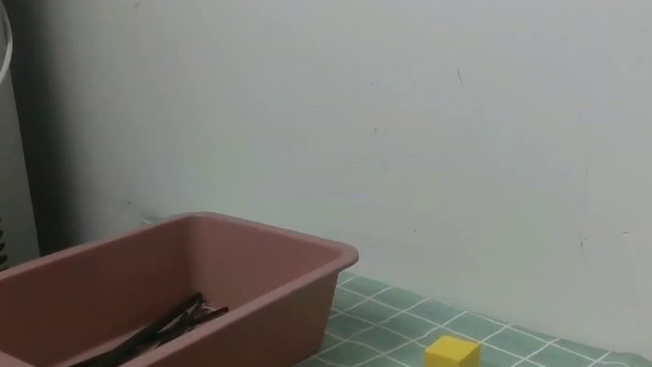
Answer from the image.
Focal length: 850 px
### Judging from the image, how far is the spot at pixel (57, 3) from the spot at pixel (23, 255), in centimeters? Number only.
37.6

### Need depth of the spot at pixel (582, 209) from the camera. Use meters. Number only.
0.678

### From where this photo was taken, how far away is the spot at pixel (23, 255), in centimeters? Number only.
127.9

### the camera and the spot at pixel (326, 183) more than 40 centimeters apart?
Yep.

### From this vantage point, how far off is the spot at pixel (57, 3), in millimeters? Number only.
1163

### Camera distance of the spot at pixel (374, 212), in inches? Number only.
33.3

